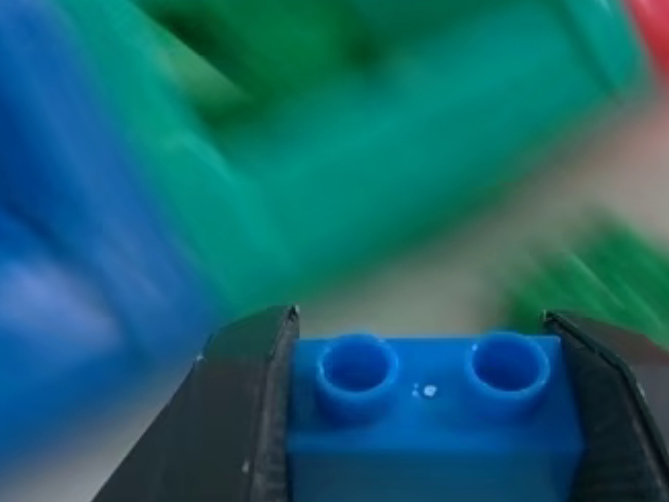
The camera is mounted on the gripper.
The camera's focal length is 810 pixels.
The distance from the camera to the blue block at <427, 449> comes out to 0.086 m.
The scene depth at pixel <288, 162> is 0.157 m.
Looking at pixel <536, 433> and pixel <128, 113>, the one further back is pixel <128, 113>.
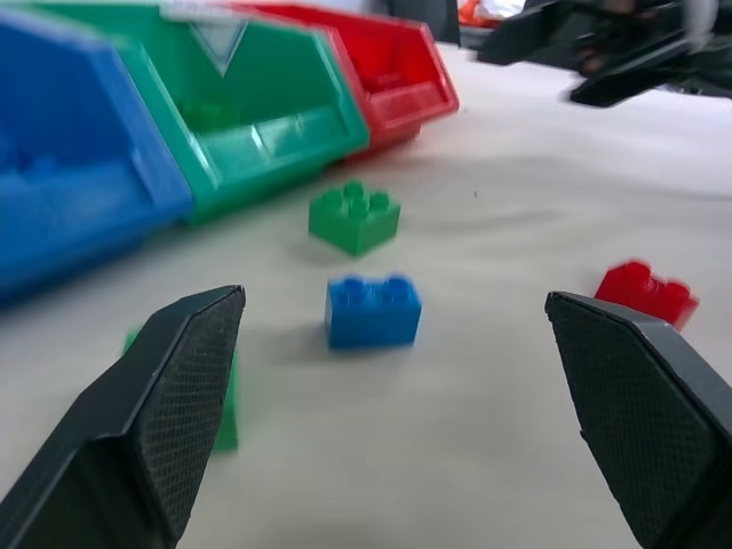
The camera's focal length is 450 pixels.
The distance from the camera to the blue block at <374, 309> comes out to 0.154 m.
The scene depth at pixel <85, 65> is 0.173 m.
Looking at pixel <34, 161> and pixel <135, 198>, the one further back is pixel <34, 161>.
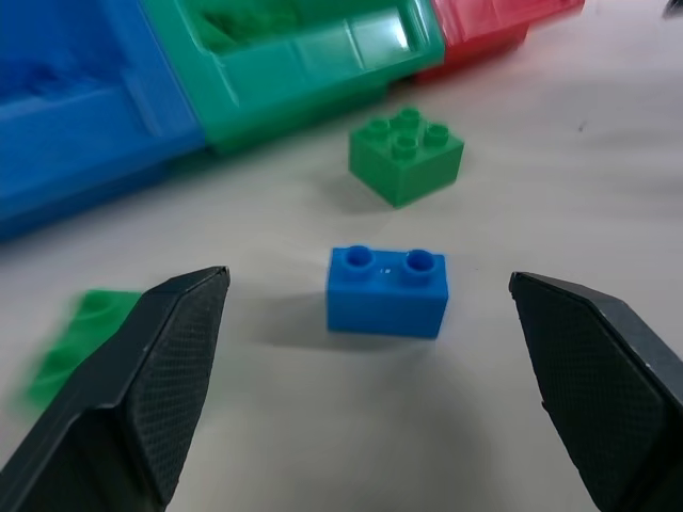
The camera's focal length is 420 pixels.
The distance from the camera to the small blue studded brick at <384, 289> comes out to 0.109 m.
The scene depth at pixel <445, 355> is 0.114 m.
Looking at pixel <299, 223> and pixel <377, 476>, the one further back is pixel <299, 223>.
